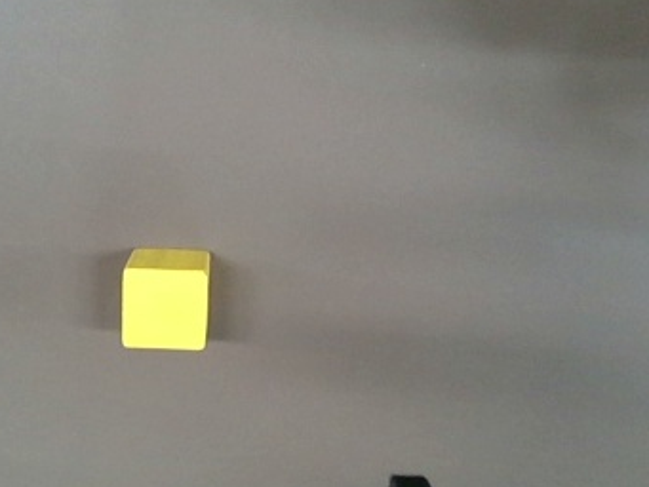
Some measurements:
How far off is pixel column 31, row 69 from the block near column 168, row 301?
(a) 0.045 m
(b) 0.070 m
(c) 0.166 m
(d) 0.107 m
(c)
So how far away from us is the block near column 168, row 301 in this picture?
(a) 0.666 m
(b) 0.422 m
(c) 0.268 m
(b)
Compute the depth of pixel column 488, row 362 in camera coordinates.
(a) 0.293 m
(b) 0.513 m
(b)
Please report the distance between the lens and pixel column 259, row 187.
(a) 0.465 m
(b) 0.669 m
(a)
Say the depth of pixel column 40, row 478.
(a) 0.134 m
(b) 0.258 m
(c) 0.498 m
(c)
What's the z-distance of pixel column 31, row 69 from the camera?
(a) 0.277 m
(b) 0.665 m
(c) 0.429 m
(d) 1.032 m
(c)
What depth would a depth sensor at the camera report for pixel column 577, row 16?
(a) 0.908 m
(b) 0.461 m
(b)
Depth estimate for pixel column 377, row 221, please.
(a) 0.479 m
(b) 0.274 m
(a)
